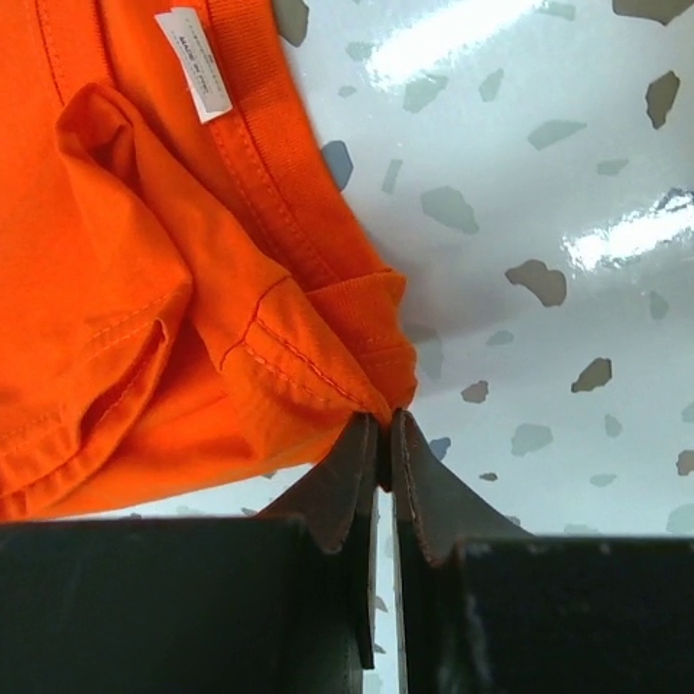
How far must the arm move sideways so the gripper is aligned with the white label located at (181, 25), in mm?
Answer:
left 57 millimeters
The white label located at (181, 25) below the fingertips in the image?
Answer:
no
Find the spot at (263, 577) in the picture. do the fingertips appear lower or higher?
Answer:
higher
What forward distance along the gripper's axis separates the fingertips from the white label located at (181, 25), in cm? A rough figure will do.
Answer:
~9 centimeters
